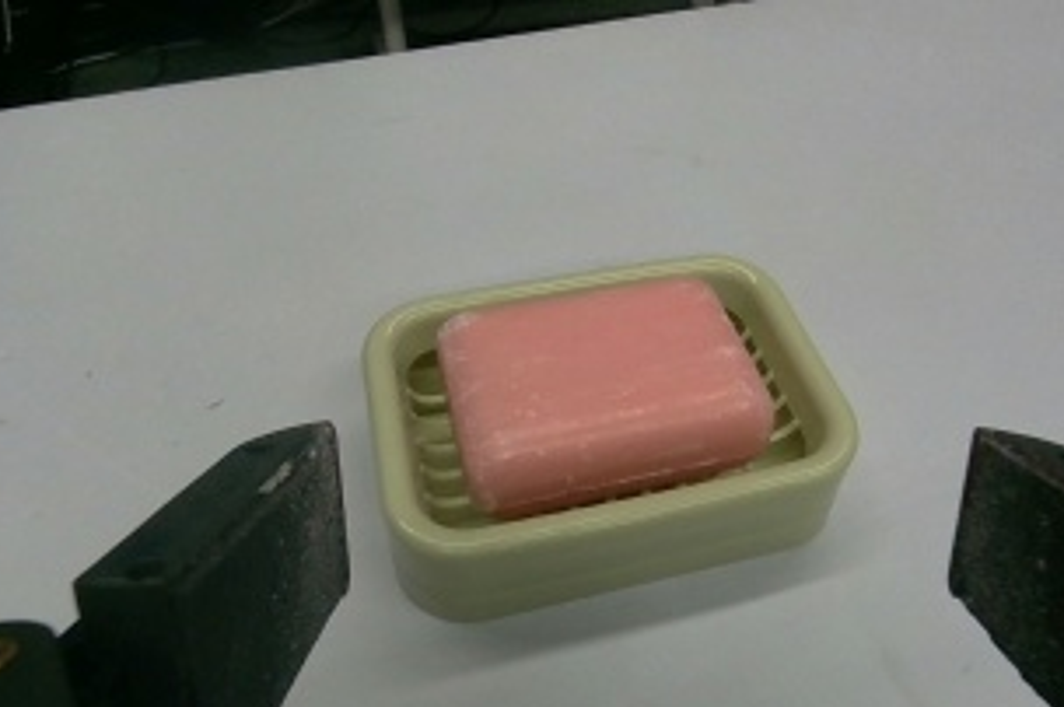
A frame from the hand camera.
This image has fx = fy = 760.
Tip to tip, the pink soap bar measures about 3.0 inches.
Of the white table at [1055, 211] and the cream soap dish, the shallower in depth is the cream soap dish.
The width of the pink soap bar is 2.1 inches.
